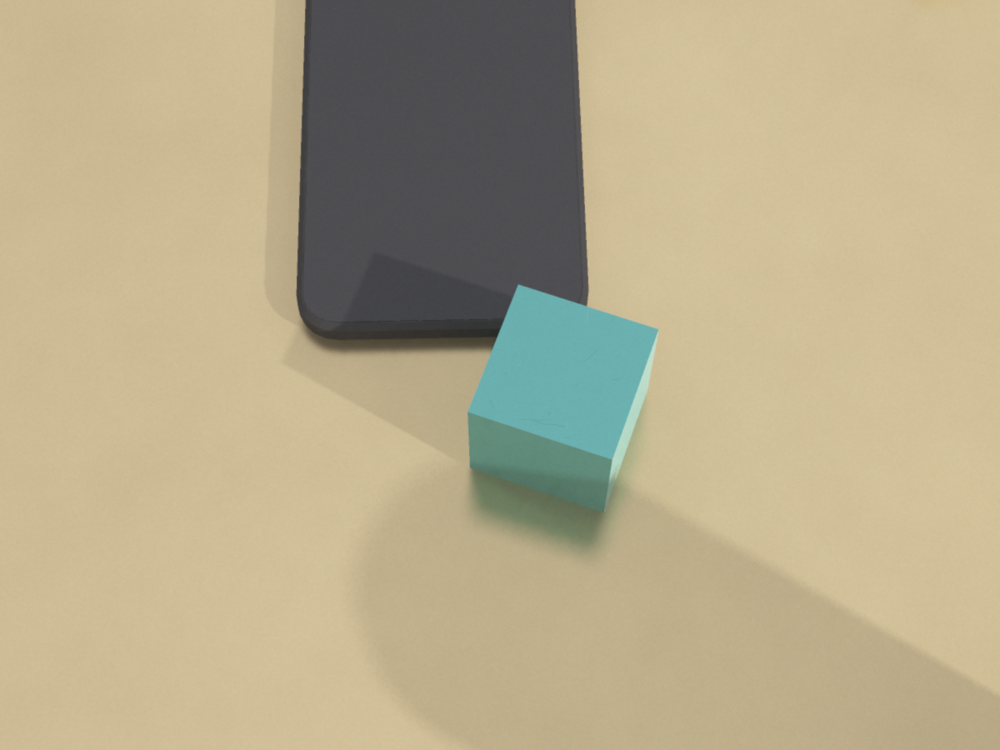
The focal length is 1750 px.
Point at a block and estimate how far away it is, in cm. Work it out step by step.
Location: (560, 397)
Endpoints: (528, 487), (589, 307)
Size in pixels = sqrt((589 - 528)^2 + (487 - 307)^2) = 190 px
Real size: about 4.9 cm
Distance = focal length * real size / size in pixels = 1750 * 4.9 / 190 = 45.1 cm
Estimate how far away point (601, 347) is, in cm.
42.1
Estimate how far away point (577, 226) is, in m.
0.47
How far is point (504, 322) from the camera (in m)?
0.42
